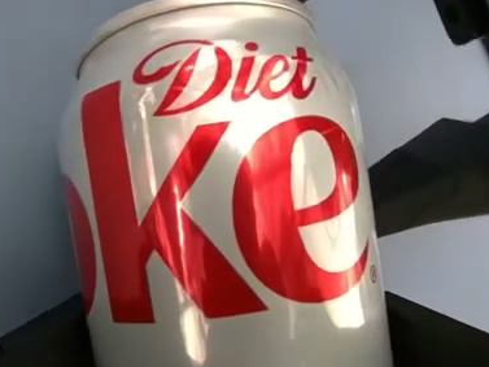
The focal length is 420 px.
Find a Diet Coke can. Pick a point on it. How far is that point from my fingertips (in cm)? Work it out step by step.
Where the fingertips would meet: at (235, 308), depth ~ 11.0 cm
Diet Coke can: at (214, 167), depth ~ 7.2 cm
Forward = object depth - fingertip depth = 7.2 - 11.0 = -3.8 cm
Right of the fingertips ~ -0.7 cm
Down from the fingertips ~ -3.0 cm
Total distance = sqrt(forward**2 + right**2 + down**2) = sqrt((-3.8)**2 + (-0.7)**2 + (-3.0)**2) = 4.9 cm
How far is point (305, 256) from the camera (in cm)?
7.3
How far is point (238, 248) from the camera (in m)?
0.07
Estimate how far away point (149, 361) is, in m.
0.07
